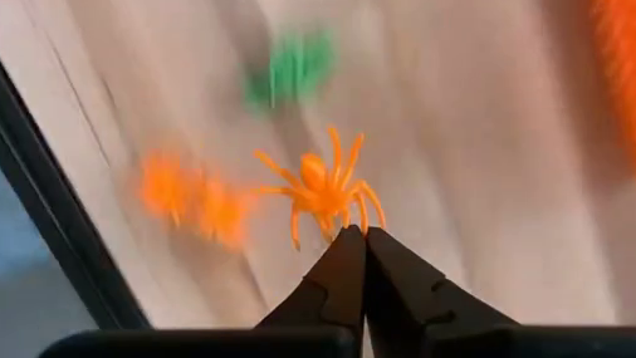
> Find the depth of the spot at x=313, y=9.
0.139 meters.
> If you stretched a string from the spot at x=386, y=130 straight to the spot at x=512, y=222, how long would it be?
0.061 meters.
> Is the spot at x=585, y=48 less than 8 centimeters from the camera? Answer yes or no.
No.
